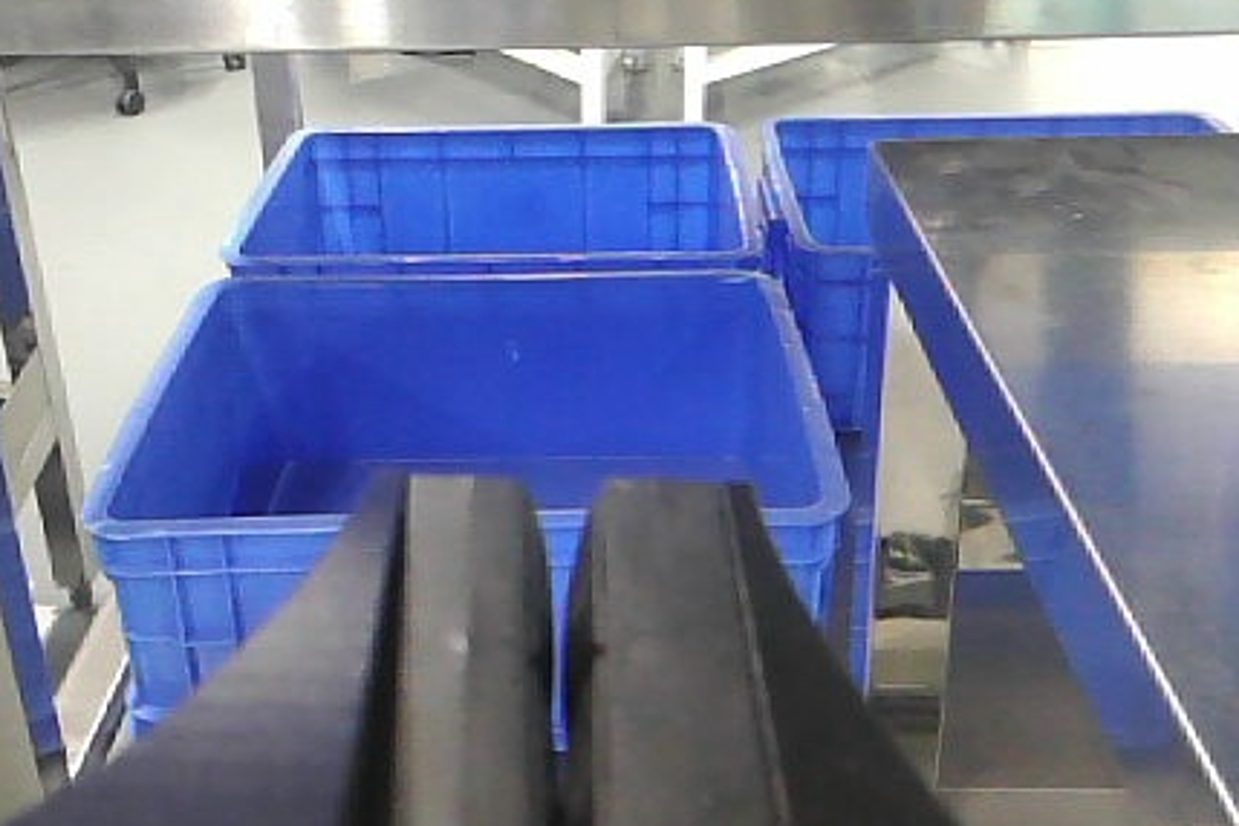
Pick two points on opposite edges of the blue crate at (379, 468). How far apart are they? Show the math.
Physical size ≈ 41.8 cm
Edge pixels: (85, 517), (814, 397)
Size in pixels = √((814 - 85)² + (517 - 397)²) = 739 px
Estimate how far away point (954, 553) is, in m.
0.667
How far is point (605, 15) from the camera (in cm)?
57.1
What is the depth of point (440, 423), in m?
1.086
